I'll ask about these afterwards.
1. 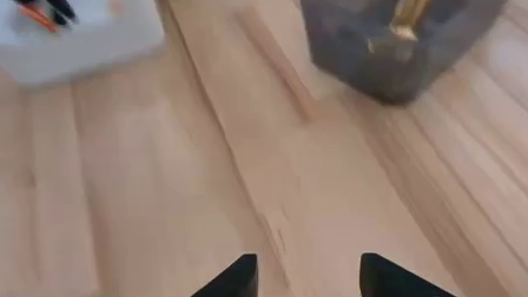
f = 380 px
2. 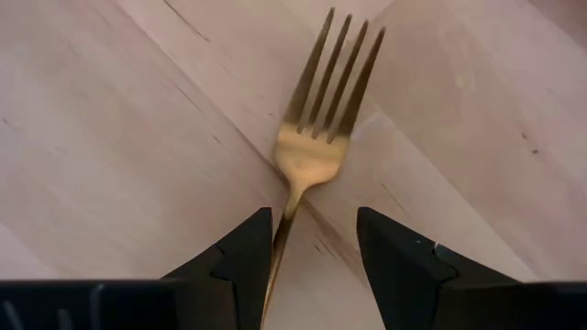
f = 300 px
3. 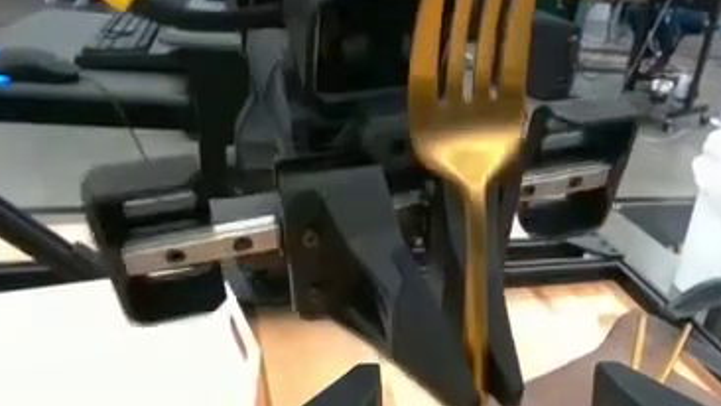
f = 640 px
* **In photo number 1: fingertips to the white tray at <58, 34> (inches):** 16.0
